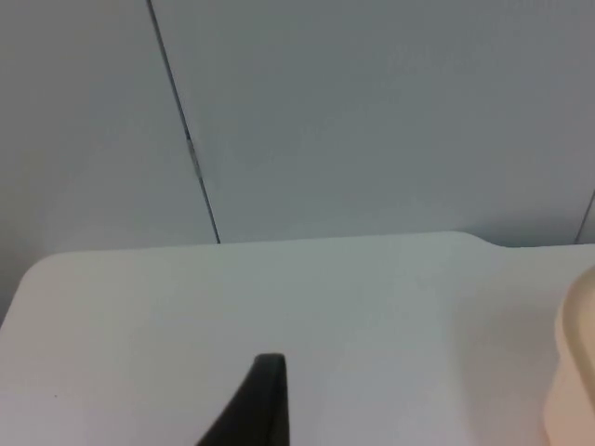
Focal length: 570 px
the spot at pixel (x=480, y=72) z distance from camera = 48.3 centimeters.
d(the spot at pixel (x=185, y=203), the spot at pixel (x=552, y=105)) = 36.4 centimeters.
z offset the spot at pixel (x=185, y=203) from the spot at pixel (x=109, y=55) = 13.0 centimeters.
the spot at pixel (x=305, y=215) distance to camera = 61.4 centimeters.
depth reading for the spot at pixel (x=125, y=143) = 53.9 centimeters.
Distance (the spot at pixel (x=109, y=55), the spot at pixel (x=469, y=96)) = 30.6 centimeters.
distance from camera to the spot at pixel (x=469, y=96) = 50.0 centimeters.
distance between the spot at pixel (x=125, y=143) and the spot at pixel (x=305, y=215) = 19.7 centimeters.
